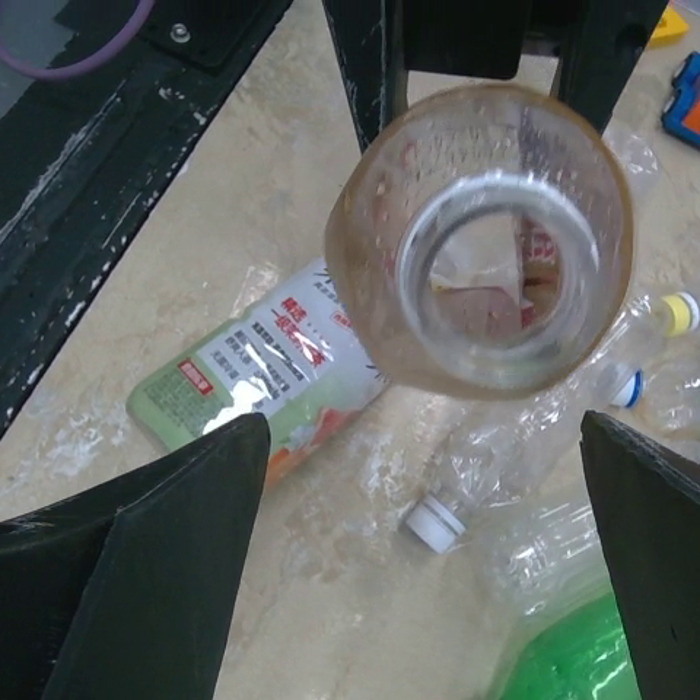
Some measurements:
**Which arrow key, left or right, moves a cursor on this image from the white cap located at (432, 521) toward the green bottle located at (578, 659)?**
Right.

**If the white cap located at (432, 521) is dragged toward the yellow cap located at (681, 305), which side of the white cap located at (432, 521) leads, right or left?**
Right.

**If you read the photo like a line of English text, does the yellow cap located at (681, 305) come after or before the middle?**
After.

**Looking at a transparency of this image from its reverse side, is the green bottle located at (578, 659) to the right or left?**
Left.

**If a banner gradually covered the image from the bottom up, which of the white cap located at (432, 521) or the green bottle located at (578, 659) would be hidden first?**
The green bottle.

